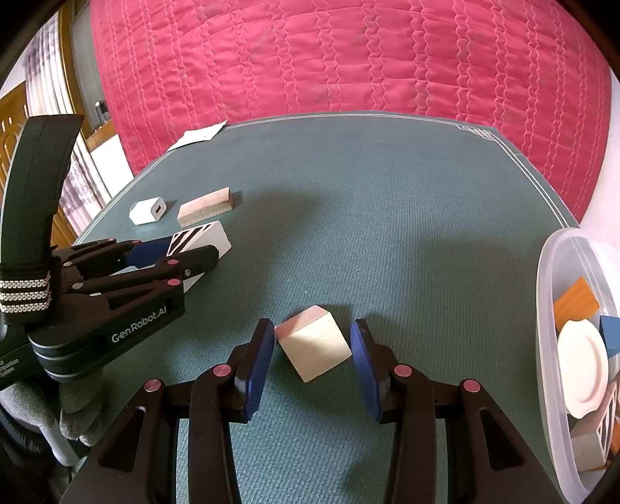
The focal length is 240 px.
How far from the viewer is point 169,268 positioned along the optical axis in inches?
4.68

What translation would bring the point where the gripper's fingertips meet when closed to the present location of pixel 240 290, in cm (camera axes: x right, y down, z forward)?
(-5.0, -1.7, 3.1)

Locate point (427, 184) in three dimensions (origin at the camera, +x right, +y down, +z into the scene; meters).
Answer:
(0.121, -0.081, 0.218)

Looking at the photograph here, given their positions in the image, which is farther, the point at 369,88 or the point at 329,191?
the point at 369,88

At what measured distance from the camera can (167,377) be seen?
0.121 metres

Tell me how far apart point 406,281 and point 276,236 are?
0.107 metres

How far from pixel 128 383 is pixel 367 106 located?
60.3 cm

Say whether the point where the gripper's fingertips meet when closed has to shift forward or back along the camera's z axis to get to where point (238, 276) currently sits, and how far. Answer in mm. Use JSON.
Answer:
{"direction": "forward", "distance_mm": 41}

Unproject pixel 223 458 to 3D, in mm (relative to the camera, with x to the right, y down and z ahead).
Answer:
(-21, 47, 40)

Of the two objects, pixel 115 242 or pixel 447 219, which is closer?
pixel 115 242

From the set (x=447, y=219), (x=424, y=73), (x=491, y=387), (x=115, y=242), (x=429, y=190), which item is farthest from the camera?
(x=424, y=73)

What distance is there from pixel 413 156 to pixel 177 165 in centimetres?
40.4

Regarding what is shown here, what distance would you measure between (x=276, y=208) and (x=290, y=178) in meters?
0.057

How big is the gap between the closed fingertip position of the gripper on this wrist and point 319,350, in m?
0.016

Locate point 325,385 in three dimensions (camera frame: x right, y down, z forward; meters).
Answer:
(0.007, 0.063, 0.111)

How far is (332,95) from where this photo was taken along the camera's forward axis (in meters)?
0.444

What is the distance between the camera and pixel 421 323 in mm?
126

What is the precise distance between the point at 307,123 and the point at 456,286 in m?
0.395

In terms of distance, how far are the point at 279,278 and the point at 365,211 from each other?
0.311 feet

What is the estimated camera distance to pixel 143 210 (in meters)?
0.236

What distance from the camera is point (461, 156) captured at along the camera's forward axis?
0.848 feet

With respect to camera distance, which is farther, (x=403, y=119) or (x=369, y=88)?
(x=369, y=88)

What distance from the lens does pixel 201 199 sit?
23.0 cm

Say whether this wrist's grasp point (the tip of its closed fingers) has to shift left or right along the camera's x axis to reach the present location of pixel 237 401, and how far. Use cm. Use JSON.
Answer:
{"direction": "left", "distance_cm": 2.5}

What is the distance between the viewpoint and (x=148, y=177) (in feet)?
1.251

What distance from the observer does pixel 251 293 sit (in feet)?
0.517

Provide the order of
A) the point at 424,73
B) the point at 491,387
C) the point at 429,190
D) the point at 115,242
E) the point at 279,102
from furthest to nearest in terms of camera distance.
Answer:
the point at 279,102 > the point at 424,73 > the point at 429,190 > the point at 115,242 > the point at 491,387
